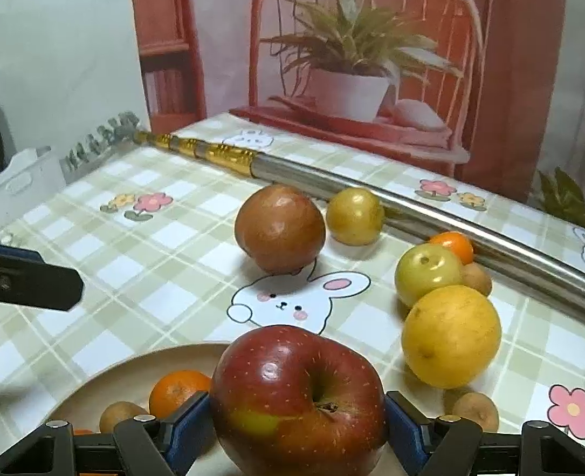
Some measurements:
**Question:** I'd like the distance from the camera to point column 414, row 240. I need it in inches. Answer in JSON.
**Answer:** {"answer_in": 13}

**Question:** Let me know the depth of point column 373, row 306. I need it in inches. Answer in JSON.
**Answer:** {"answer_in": 11}

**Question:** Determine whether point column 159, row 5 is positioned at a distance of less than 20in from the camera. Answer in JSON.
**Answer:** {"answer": false}

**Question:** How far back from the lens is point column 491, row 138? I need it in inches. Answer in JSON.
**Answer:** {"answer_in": 22}

